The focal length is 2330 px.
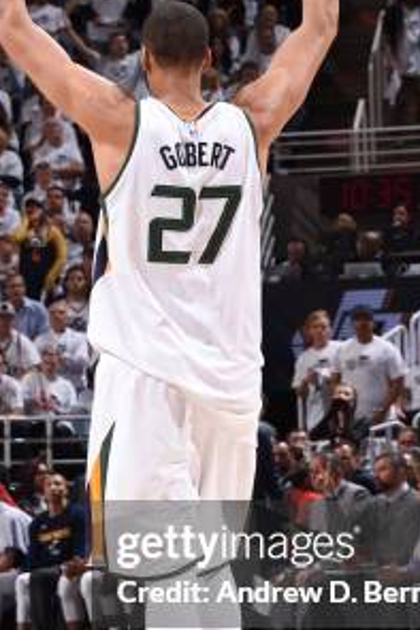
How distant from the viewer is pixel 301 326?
1755 centimetres

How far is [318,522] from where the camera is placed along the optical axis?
14.0 meters

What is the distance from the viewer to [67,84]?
6319 millimetres

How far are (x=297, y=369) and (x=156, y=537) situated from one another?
10586 mm

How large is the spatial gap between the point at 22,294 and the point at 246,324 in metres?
12.2

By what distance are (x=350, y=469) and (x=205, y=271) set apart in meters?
7.99

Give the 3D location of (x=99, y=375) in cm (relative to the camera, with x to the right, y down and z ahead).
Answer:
(-30, 17, 636)

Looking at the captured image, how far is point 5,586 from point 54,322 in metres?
2.98

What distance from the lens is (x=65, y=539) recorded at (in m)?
15.5

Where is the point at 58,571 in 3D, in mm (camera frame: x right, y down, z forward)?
(-1008, 1711, 15494)

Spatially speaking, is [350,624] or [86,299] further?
[86,299]

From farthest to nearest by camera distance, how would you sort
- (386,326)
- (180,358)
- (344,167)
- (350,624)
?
1. (344,167)
2. (386,326)
3. (350,624)
4. (180,358)

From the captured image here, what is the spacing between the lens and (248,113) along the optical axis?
21.5 feet

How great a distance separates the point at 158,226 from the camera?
6.30 meters

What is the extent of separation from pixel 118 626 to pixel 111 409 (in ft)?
29.5

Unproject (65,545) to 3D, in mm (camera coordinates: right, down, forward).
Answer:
(-968, 1545, 15544)

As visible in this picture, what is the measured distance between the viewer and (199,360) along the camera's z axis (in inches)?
246

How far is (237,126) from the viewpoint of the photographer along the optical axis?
645cm

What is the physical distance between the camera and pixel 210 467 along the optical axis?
251 inches

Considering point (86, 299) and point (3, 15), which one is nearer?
point (3, 15)

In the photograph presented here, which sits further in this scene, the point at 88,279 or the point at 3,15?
the point at 88,279

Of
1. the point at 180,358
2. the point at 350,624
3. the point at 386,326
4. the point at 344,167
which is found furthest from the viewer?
the point at 344,167

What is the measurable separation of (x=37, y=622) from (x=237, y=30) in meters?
8.22
